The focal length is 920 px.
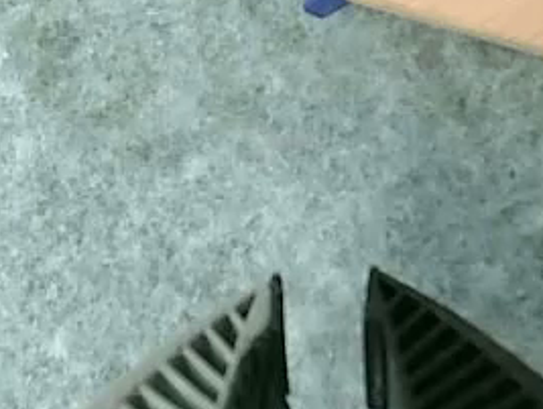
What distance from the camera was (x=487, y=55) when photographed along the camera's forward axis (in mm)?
139

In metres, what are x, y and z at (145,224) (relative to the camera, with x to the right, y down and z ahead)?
(-0.023, 0.004, 0.172)

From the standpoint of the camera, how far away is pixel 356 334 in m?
0.149

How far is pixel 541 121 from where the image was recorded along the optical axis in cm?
13.4

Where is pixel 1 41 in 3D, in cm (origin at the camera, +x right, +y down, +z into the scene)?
(-5.4, -3.3, 19.2)

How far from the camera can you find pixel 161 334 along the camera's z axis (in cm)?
16.8

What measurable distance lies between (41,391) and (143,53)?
0.068m

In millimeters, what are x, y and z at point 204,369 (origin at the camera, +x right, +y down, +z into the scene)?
(-7, 19, 106)

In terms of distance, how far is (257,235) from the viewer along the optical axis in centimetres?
15.9

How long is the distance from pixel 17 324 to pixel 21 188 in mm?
27

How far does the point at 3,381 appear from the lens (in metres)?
0.188

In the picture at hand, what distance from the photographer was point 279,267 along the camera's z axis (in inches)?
6.17

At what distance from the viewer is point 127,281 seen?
0.173m

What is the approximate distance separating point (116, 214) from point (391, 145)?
57 mm

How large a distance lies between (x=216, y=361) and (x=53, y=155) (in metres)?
0.087

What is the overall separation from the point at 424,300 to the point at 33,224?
95mm

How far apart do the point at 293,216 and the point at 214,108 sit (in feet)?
0.083

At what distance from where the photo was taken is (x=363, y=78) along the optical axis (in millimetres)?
150
